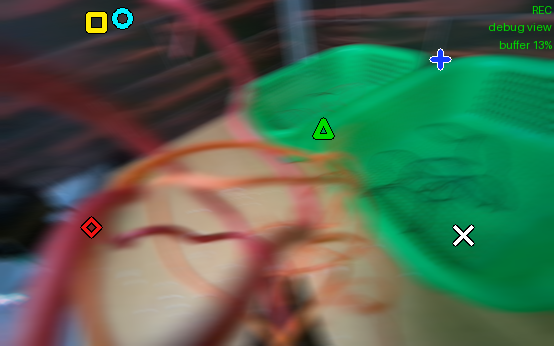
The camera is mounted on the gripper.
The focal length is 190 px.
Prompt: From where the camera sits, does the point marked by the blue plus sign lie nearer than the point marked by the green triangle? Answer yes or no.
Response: No.

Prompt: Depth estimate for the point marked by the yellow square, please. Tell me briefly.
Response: Roughly 454 mm.

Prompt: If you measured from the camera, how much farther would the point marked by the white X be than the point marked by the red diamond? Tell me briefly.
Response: By about 164 mm.

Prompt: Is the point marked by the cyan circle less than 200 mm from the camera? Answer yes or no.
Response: No.

